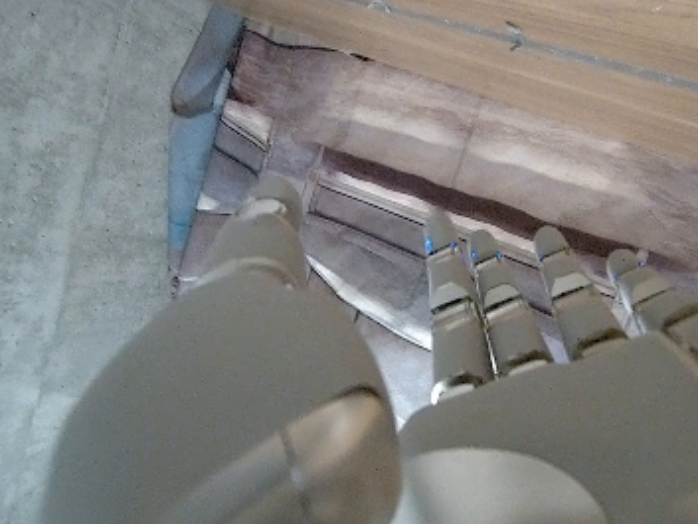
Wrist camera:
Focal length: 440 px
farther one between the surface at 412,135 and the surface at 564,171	The surface at 412,135.
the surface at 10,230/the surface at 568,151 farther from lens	The surface at 10,230.
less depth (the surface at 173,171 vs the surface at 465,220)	The surface at 465,220.
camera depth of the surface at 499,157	25.6 in.
